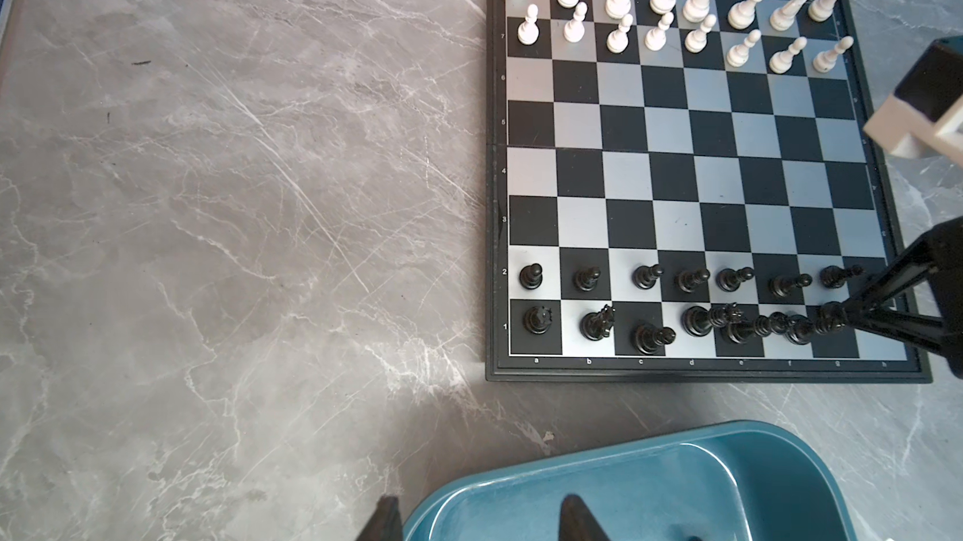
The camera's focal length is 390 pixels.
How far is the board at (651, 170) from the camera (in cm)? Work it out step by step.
Physical size ≈ 31.4 cm
Opposite edges: (488, 170), (885, 172)
Size in pixels = √((885 − 488)² + (172 − 170)²) = 397 px
Depth = focal length × physical size ÷ size in pixels = 390 × 31.4 ÷ 397 = 30.8 cm
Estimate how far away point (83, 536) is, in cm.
23.6
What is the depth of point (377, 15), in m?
0.32
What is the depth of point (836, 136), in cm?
30.8
